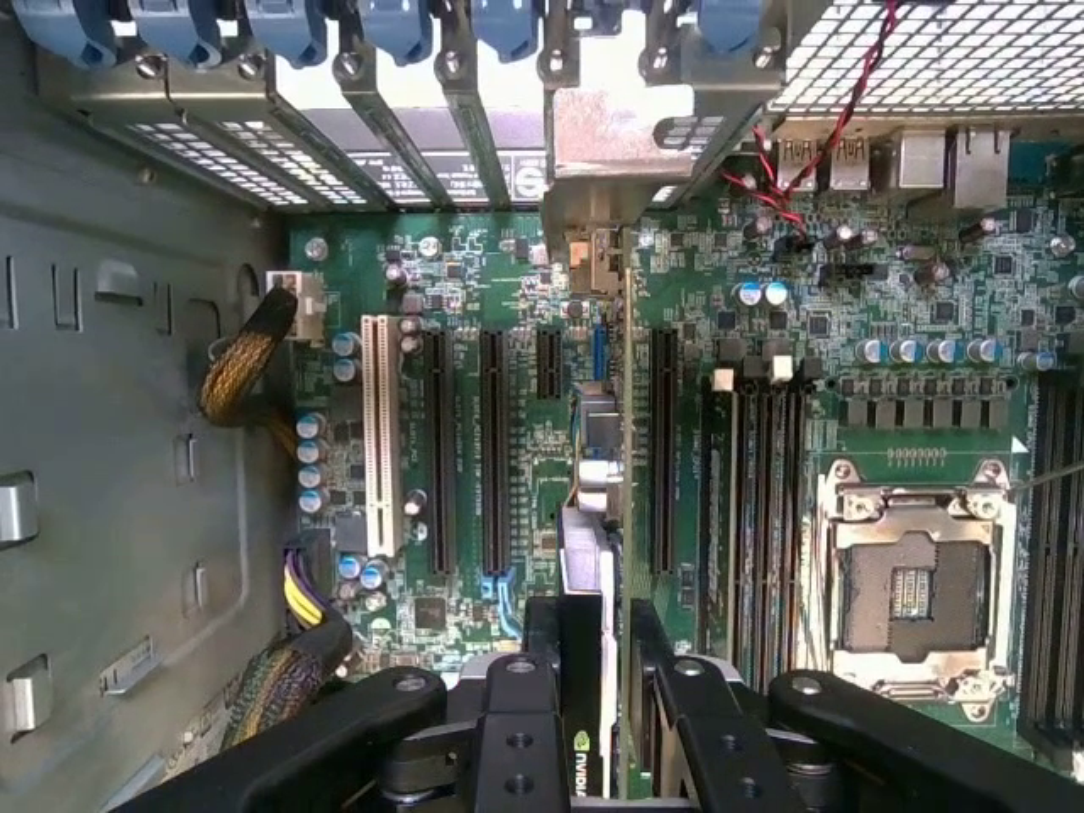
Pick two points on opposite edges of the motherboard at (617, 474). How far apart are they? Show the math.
Actual span ≈ 27.0 cm
Endpoints: (298, 474), (1032, 474)
Apparent span = 1032 - 298 = 734 px
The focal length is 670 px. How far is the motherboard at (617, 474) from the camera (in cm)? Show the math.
Distance = focal length · actual span / apparent span = 670 · 27.0 / 734 = 24.6 cm
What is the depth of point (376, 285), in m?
0.242
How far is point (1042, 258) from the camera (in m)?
0.239
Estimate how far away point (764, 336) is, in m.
0.242
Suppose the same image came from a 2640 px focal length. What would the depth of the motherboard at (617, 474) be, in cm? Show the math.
Distance = focal length · actual span / apparent span = 2640 · 27.0 / 734 = 97.1 cm
